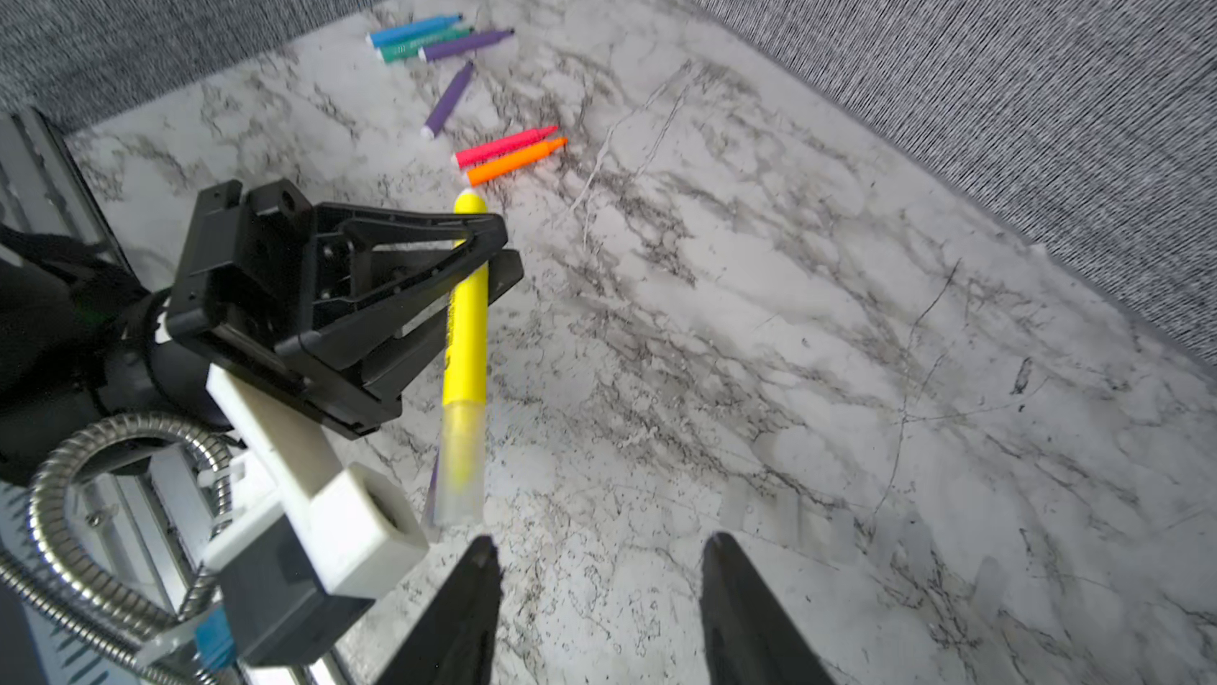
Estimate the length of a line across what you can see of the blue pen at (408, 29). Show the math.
True span ~ 11.6 cm
Opposite edges: (369, 41), (461, 15)
Span in pixels = sqrt((461 - 369)**2 + (41 - 15)**2) = 96 px
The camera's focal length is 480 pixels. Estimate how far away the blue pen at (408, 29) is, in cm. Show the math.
Depth = focal length * true span / span in pixels = 480 * 11.6 / 96 = 58.0 cm
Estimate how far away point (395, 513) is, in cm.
15.5
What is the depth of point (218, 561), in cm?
14.0
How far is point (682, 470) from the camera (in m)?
0.392
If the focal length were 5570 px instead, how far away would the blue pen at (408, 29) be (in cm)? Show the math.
Depth = focal length * true span / span in pixels = 5570 * 11.6 / 96 = 673.0 cm
